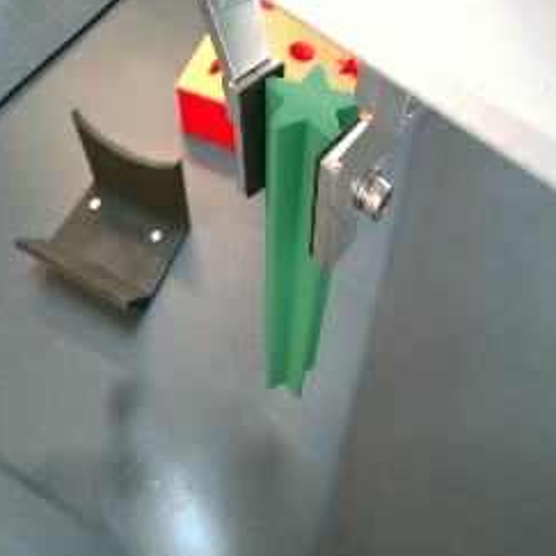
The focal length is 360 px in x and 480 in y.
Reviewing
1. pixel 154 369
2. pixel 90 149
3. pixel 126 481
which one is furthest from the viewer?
pixel 90 149

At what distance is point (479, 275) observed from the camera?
0.29 meters

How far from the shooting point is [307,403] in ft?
1.05

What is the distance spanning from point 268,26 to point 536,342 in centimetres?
41.9

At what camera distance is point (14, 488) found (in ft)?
0.85

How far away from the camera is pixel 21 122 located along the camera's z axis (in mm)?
437

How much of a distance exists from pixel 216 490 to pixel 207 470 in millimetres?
14

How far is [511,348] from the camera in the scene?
0.24 meters

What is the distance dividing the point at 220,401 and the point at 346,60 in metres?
0.35

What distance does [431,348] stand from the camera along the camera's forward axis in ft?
0.94

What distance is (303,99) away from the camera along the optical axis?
0.13 m

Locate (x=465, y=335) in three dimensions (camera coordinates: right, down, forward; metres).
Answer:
(0.144, 0.033, 0.273)

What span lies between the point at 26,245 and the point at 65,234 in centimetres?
4.7

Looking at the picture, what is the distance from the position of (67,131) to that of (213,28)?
1.314 ft

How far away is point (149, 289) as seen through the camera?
347 mm

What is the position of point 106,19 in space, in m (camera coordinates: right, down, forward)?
(-0.263, -0.297, 0.541)

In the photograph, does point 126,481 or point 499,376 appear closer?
point 499,376

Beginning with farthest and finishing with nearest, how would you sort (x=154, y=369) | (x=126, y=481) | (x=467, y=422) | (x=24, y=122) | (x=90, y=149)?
(x=24, y=122) > (x=90, y=149) > (x=154, y=369) > (x=126, y=481) > (x=467, y=422)

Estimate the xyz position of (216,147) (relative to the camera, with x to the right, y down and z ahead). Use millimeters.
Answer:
(-77, -122, 444)

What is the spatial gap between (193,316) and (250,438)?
4.09 inches

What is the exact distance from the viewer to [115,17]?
0.55m

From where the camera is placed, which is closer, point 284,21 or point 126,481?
point 126,481

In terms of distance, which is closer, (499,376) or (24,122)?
(499,376)
